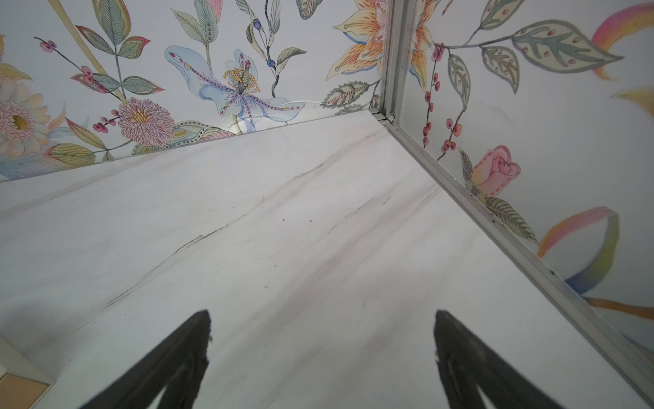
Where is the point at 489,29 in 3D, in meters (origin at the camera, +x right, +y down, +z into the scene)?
(0.204, -0.188, 0.275)

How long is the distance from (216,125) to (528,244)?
0.508 metres

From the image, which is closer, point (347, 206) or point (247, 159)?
point (347, 206)

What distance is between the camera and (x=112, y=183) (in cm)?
35.1

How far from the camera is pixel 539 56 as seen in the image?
0.230 meters

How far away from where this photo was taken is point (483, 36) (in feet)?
0.933

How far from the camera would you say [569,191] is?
0.742ft

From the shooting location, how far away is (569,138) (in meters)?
0.218

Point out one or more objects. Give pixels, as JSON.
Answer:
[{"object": "cream box", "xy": [14, 375]}]

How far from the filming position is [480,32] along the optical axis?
0.287 meters

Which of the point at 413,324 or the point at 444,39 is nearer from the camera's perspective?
the point at 413,324

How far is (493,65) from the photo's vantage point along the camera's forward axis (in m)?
0.281

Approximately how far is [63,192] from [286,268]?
38.0 cm

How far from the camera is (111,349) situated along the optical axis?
18.2 centimetres

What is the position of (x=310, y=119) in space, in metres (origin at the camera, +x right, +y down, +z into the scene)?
(-0.020, -0.152, 0.477)

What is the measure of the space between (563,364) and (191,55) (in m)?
0.532

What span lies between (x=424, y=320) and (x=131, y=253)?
0.297 meters

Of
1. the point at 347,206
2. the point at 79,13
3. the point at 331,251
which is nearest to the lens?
the point at 331,251
